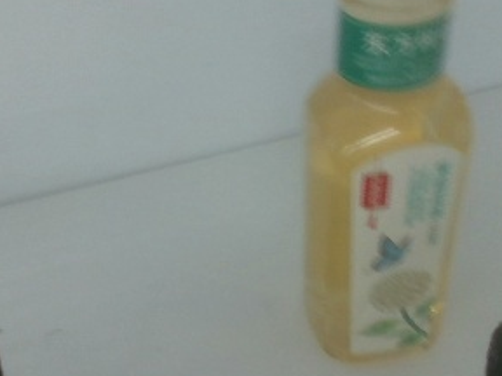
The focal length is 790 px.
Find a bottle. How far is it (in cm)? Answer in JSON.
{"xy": [387, 117], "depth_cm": 29.8}
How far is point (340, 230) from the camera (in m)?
0.33
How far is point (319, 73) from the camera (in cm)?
50.8
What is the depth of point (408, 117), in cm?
29.8
